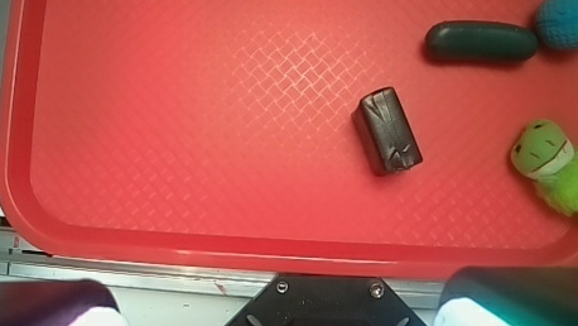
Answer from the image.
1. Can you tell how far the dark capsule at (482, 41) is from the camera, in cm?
25.0 cm
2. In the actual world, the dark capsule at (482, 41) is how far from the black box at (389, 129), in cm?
8.8 cm
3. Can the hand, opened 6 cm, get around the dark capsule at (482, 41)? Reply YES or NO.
YES
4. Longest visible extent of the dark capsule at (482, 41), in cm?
7.1 cm
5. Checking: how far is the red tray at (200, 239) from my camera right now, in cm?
26.9 cm
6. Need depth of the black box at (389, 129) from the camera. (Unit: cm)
23.0 cm
